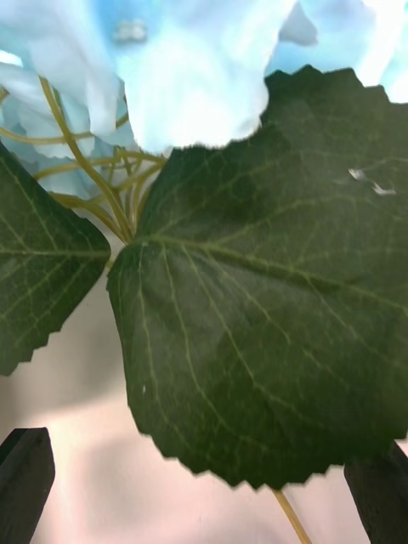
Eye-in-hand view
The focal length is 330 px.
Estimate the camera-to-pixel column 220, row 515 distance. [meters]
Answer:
0.133 m
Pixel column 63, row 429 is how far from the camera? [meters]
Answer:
0.137 m
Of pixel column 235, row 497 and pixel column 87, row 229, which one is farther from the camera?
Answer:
Pixel column 235, row 497
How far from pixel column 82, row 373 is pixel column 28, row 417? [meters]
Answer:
0.028 m
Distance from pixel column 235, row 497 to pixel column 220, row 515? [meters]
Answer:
0.009 m
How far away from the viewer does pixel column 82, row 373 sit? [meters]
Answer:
0.142 m
